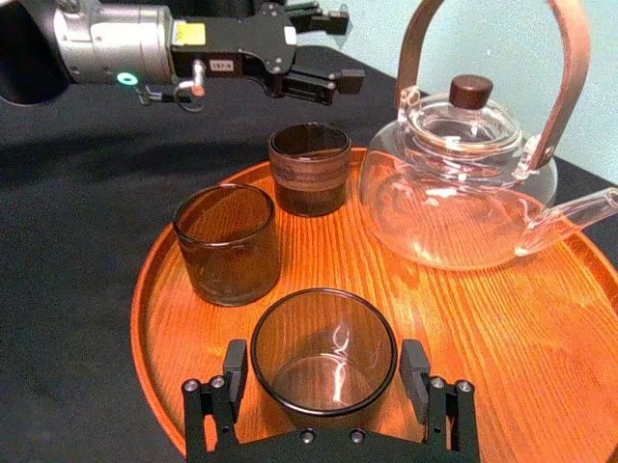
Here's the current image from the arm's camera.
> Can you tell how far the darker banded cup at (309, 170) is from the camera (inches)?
Roughly 12.0 in.
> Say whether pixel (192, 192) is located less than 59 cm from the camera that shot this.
Yes.
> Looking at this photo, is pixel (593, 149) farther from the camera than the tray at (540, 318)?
Yes.
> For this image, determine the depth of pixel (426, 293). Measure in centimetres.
Roughly 26.8 cm.
